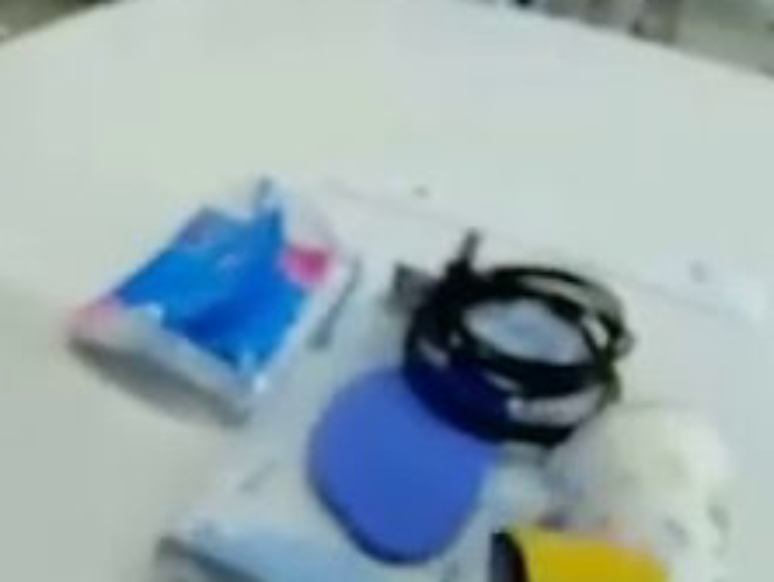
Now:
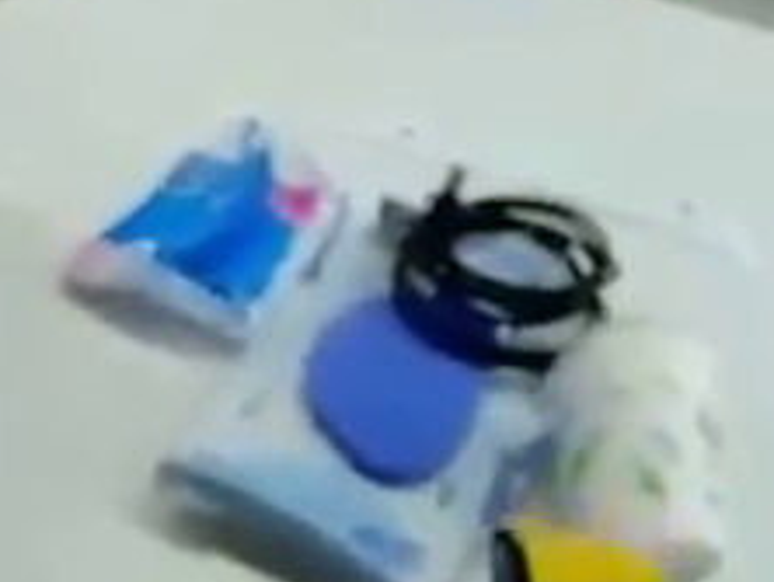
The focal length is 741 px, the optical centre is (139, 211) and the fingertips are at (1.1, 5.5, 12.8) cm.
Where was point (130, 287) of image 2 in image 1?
[137, 349]
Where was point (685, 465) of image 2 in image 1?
[692, 554]
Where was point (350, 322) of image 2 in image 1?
[358, 393]
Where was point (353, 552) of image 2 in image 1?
out of view
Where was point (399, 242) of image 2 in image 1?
[411, 310]
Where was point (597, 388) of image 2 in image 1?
[608, 475]
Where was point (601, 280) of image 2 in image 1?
[615, 352]
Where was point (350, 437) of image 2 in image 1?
[354, 514]
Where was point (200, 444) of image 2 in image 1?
[201, 518]
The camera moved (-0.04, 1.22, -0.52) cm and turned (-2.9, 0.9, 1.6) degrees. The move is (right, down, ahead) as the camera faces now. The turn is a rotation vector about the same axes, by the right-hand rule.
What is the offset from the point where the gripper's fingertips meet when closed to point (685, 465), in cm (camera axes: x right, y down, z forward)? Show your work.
Same point in image 1: (692, 554)
Lens distortion: too large to triangulate
Depth by eye ≈ 17.0 cm
Right of the camera ≈ 16.6 cm
Down from the camera ≈ 7.7 cm
Offset = (right, down, depth) − fingertips = (16.6, 7.7, 17.0) − (1.1, 5.5, 12.8) = (15.5, 2.2, 4.2) cm
Between the fingers? no
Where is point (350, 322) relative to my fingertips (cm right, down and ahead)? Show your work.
Same point in image 1: (358, 393)
Lens distortion: too large to triangulate
Depth by eye ≈ 30.7 cm
Right of the camera ≈ 9.0 cm
Down from the camera ≈ 4.8 cm
Offset = (right, down, depth) − fingertips = (9.0, 4.8, 30.7) − (1.1, 5.5, 12.8) = (7.9, -0.7, 17.9) cm
Between the fingers? no
